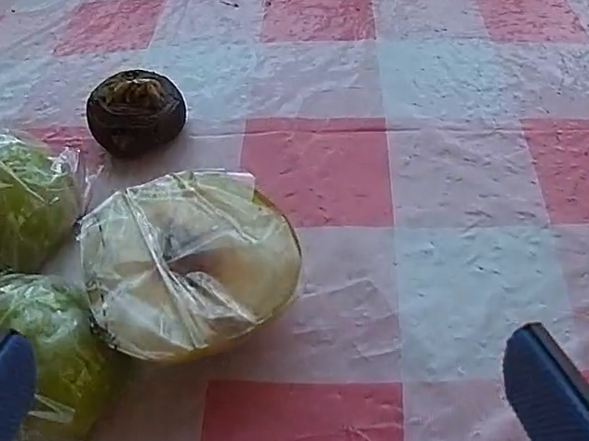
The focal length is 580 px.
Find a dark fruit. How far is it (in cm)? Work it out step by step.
Position in the image: (136, 113)
Edges: (90, 131), (180, 92)
Span in pixels = √((180 − 90)² + (131 − 92)²) = 98 px
Physical span ≈ 4.0 cm
Depth = focal length × physical span ÷ span in pixels = 580 × 4.0 ÷ 98 = 23.7 cm
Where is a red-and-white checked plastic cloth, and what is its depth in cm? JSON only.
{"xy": [586, 29], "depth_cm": 26.6}
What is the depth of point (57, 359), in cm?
14.1
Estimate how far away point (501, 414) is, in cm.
14.5
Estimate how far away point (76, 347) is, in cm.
14.5
